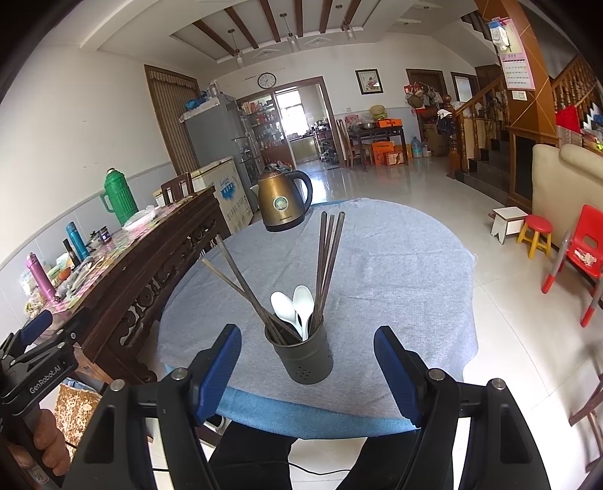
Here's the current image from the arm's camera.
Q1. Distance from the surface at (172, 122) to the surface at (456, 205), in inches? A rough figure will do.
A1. I'd say 138 inches.

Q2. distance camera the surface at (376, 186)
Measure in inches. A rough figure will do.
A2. Around 114 inches.

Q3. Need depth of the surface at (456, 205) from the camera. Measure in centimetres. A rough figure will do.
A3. 195 centimetres or so.

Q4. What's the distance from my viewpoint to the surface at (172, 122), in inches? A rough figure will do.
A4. I'd estimate 87 inches.

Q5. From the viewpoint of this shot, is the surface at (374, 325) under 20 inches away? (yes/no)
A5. Yes.

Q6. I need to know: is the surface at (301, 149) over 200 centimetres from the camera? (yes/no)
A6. Yes.

